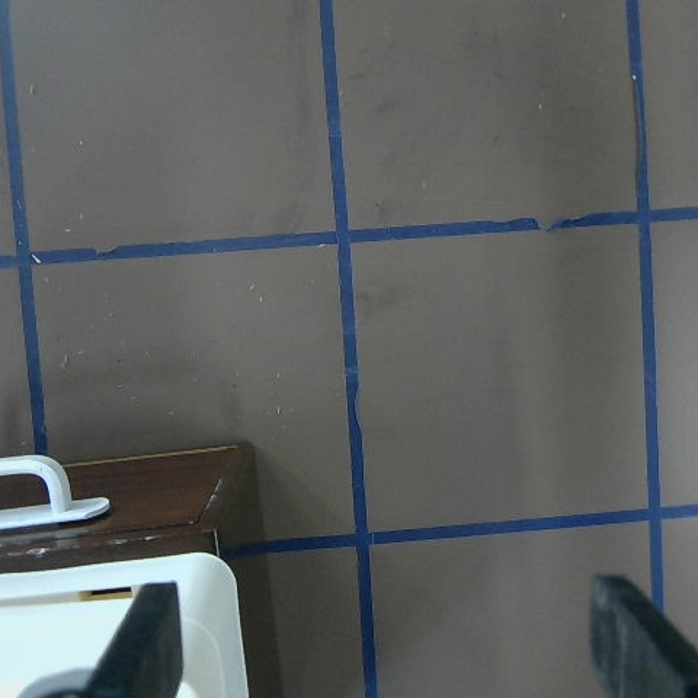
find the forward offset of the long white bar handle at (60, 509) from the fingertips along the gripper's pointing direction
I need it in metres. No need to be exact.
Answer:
Estimated 0.19 m.
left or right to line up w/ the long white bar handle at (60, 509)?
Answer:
For the long white bar handle at (60, 509), it's left.
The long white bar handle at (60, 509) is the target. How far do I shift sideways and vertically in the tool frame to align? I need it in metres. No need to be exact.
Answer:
The in-plane displacement from the gripper axis to the long white bar handle at (60, 509) amounts to 0.16 m left and 0.05 m down.
